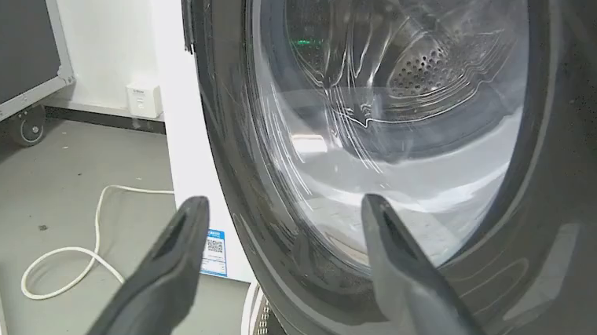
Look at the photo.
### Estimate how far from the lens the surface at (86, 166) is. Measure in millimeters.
roughly 1048 mm

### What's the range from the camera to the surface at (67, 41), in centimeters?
roughly 113.0 cm

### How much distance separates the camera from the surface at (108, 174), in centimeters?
roughly 101.7 cm

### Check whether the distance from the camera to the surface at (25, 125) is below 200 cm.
yes

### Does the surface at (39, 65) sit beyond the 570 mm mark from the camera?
yes

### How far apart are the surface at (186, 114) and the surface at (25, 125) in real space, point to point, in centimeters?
roughly 85.8 cm

